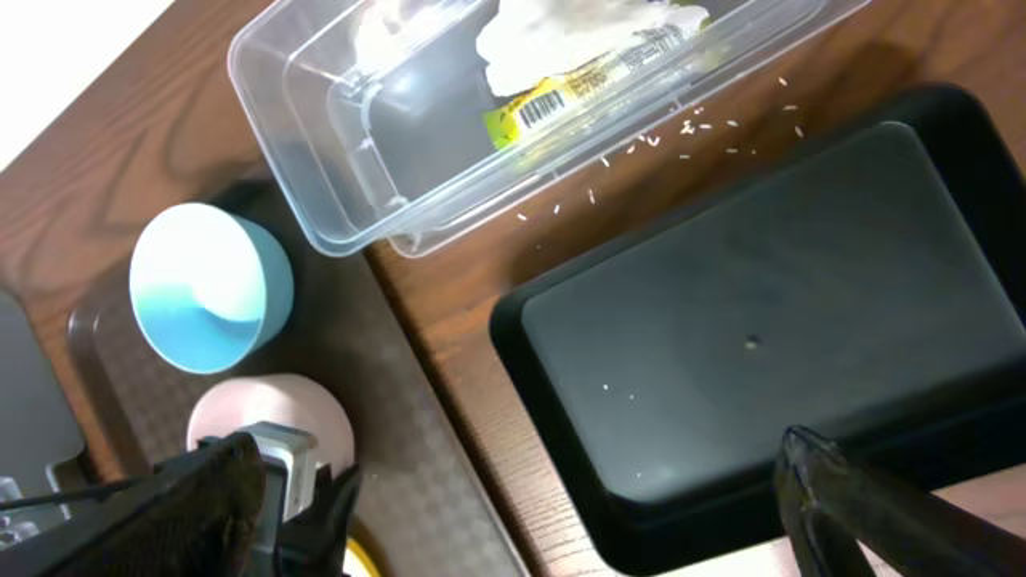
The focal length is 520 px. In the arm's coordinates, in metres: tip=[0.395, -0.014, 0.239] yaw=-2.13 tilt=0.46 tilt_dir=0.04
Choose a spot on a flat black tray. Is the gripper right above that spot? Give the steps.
Flat black tray: at (754, 305)
Spot straight below the gripper: (615, 321)
Error right in the image ~ 0.081 m
Error up in the image ~ 0.013 m
Image right, in the arm's axes = (cos(yaw), sin(yaw)) = (cos(-2.13), sin(-2.13)) = (-0.531, -0.848)
Image up, in the arm's axes = (-sin(yaw), cos(yaw)) = (0.848, -0.531)
Move = error right * image right + error up * image up = 0.081 * (-0.531, -0.848) + 0.013 * (0.848, -0.531) = (-0.032, -0.076) m
New position = tip + move = (0.395, -0.014) + (-0.032, -0.076) = (0.363, -0.090) m
Length of the move = sqrt((-0.032)**2 + (-0.076)**2) = 0.082 m
Lined up (within 0.02 m)? 0.082 >= 0.02, so no
